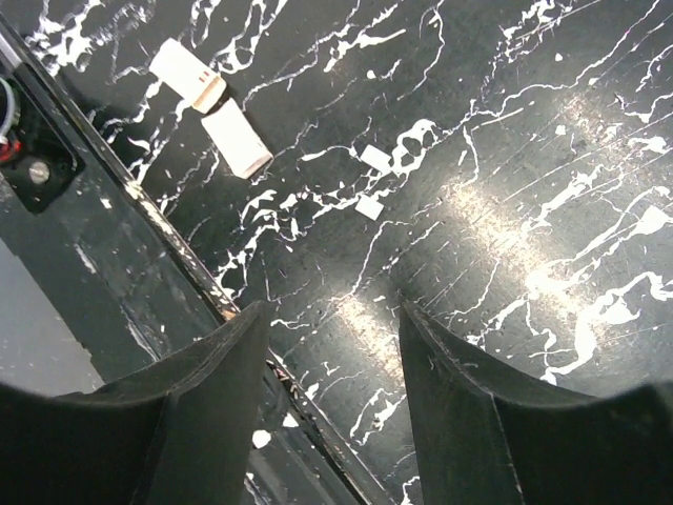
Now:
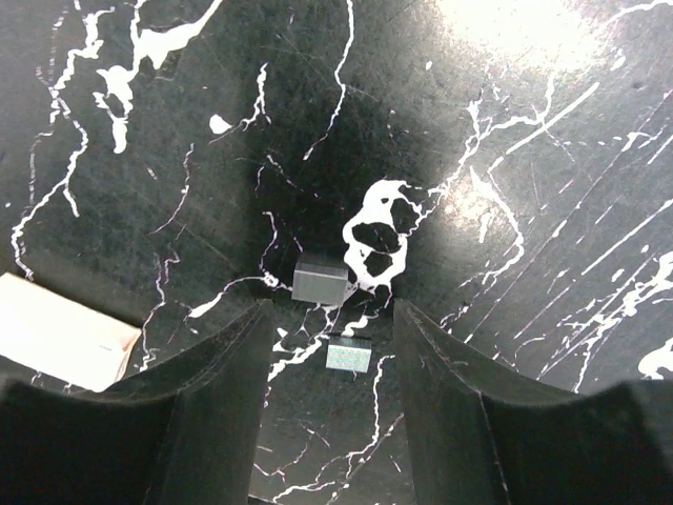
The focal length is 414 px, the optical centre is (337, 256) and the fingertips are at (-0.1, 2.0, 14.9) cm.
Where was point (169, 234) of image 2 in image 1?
[321, 112]
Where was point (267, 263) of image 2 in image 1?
[356, 142]
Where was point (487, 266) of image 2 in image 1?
[458, 180]
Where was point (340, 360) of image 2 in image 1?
[364, 206]
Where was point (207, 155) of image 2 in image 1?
[359, 84]
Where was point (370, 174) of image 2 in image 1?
[421, 115]
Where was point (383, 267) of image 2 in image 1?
[408, 163]
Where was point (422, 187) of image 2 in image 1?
[441, 128]
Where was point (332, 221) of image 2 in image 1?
[396, 131]
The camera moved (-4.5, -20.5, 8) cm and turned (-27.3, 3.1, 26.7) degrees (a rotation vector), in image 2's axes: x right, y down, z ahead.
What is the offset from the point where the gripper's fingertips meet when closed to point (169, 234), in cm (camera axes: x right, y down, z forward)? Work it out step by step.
Match in image 1: (321, 112)
Lens distortion: small
Corrected for the turn = (321, 112) rotated by (27.3, -3.1, -26.7) degrees = (146, -131)
Disparity in y = -131 - 234 = -365 px
Pixels from centre = -131 - 256 = -387 px
Depth = (focal length * move down - pixels from centre * move ahead) / disparity = (414 * (-20.5) - (-387) * 8) / (-365) = (-8487 - (-3096)) / (-365) = -5391 / (-365) = 14.8 cm
Right of the camera = (x - centre x) * depth / focal length = (169 - 337) * 14.8 / 414 = -6.0 cm
Down from the camera = (y - centre y) * depth / focal length = (234 - 256) * 14.8 / 414 = -0.8 cm
Offset = (right, down, depth) - fingertips = (-6.0, -0.8, 14.8) - (-0.1, 2.0, 14.9) = (-5.9, -2.8, -0.1) cm
Between the fingers? no
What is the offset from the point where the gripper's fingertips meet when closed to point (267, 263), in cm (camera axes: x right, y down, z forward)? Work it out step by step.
Match in image 1: (356, 142)
Lens distortion: small
Corrected for the turn = (356, 142) rotated by (27.3, -3.1, -26.7) degrees = (211, -106)
Disparity in y = -106 - 263 = -369 px
Pixels from centre = -106 - 256 = -362 px
Depth = (focal length * move down - pixels from centre * move ahead) / disparity = (414 * (-20.5) - (-362) * 8) / (-369) = (-8487 - (-2896)) / (-369) = -5591 / (-369) = 15.2 cm
Right of the camera = (x - centre x) * depth / focal length = (267 - 337) * 15.2 / 414 = -2.6 cm
Down from the camera = (y - centre y) * depth / focal length = (263 - 256) * 15.2 / 414 = 0.3 cm
Offset = (right, down, depth) - fingertips = (-2.6, 0.3, 15.2) - (-0.1, 2.0, 14.9) = (-2.5, -1.7, 0.3) cm
Between the fingers? maybe
